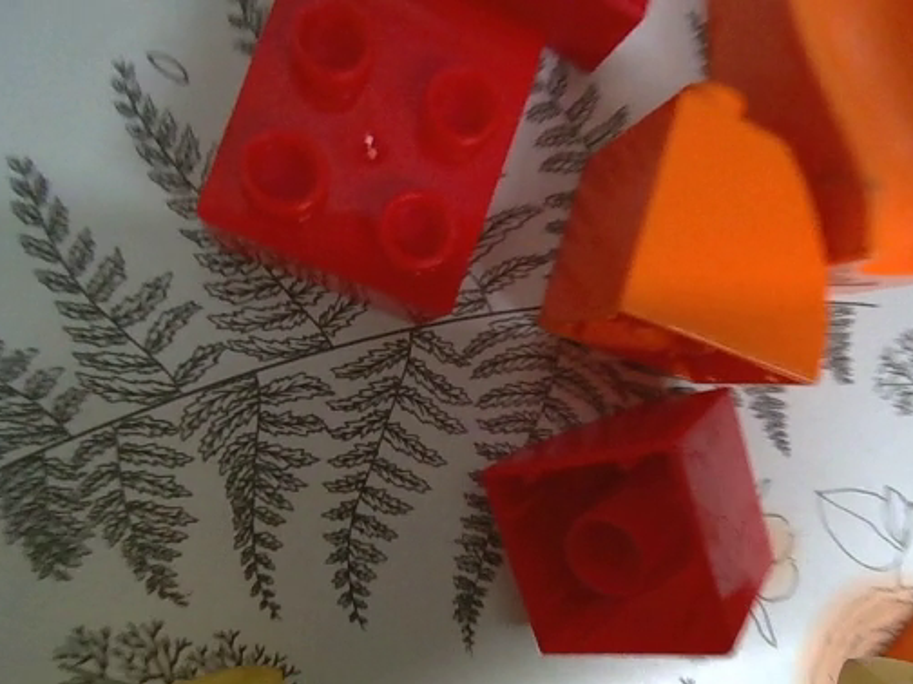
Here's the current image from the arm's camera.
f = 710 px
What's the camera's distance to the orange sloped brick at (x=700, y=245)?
8.8 cm

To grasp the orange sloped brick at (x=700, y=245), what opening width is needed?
3.9 cm

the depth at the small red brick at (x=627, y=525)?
10.0 cm

